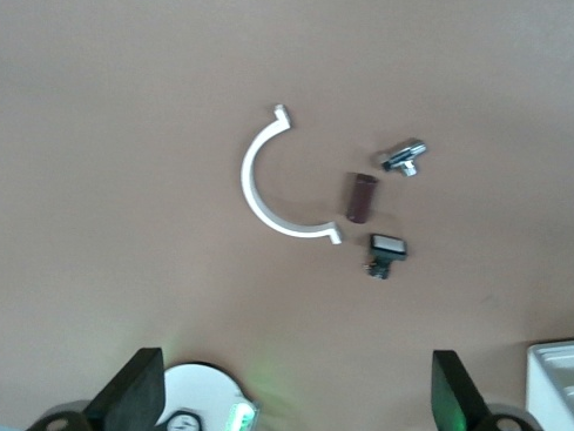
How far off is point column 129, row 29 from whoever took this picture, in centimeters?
55.9

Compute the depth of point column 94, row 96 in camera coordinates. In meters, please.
0.599

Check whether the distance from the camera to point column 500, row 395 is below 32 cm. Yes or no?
No.

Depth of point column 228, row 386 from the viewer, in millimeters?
760

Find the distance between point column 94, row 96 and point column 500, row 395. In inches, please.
30.0

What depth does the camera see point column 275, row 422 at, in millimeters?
802

